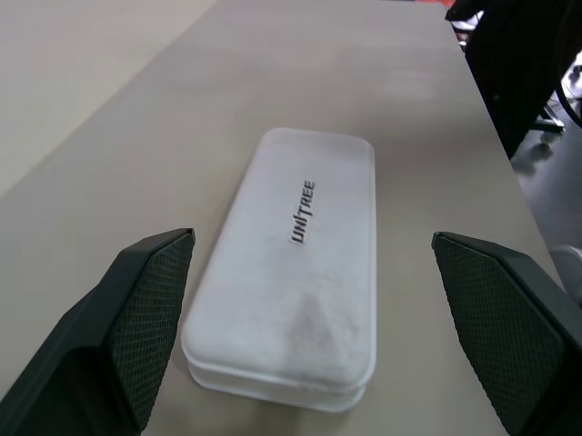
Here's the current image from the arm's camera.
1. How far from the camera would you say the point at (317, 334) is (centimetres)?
The camera is 15.9 centimetres from the point at (317, 334).
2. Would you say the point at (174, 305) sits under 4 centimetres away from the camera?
no
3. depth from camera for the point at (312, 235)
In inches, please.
The camera is 8.0 inches from the point at (312, 235).
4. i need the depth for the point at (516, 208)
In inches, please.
Around 10.2 inches.
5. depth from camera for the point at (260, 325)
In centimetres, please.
Its depth is about 15.9 centimetres.
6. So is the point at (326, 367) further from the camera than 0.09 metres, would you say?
yes
